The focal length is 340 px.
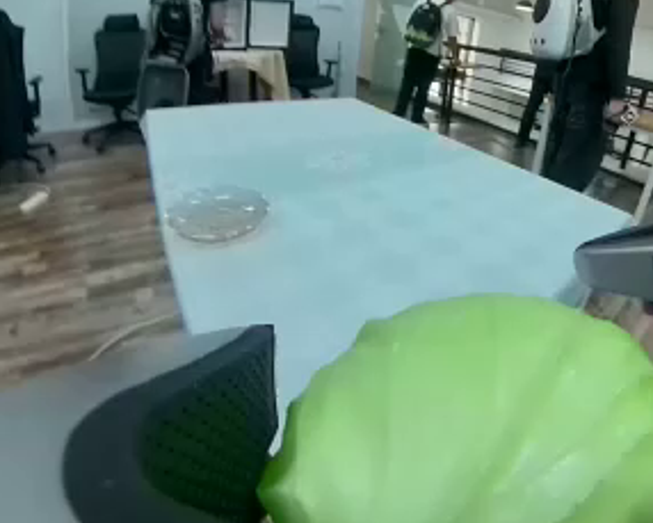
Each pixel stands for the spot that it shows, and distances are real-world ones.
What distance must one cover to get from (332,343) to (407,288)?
12.4 cm

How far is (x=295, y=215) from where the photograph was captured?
60.8 cm

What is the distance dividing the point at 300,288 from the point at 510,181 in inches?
21.01

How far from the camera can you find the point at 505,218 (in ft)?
1.87

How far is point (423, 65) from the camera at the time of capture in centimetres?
298.7

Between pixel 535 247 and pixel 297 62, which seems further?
pixel 297 62

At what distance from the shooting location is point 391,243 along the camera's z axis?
53.5cm

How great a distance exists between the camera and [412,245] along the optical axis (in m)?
0.53

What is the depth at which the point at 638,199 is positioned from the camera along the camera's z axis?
2.03 m

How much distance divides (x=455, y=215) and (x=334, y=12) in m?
4.14

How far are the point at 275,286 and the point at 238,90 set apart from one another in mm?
3300

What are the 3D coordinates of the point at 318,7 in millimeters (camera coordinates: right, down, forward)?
(-310, -2886, 3481)

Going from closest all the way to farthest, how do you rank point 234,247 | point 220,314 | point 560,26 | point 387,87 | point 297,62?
point 220,314 → point 234,247 → point 560,26 → point 297,62 → point 387,87

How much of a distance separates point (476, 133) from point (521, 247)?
11.733 feet

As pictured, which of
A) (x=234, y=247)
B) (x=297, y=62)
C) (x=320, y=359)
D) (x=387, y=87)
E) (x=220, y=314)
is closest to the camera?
(x=320, y=359)

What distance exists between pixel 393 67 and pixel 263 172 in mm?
4718

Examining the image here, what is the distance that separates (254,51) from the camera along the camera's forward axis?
2.80m

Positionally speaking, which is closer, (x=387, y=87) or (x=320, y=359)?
(x=320, y=359)

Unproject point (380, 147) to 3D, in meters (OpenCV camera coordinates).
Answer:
(0.129, -0.295, 0.873)

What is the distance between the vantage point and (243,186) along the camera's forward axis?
69.6 cm

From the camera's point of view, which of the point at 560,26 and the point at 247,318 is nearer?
the point at 247,318

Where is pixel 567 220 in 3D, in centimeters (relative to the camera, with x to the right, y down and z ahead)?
(45.0, -5.9, 54.8)

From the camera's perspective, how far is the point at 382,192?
665 millimetres
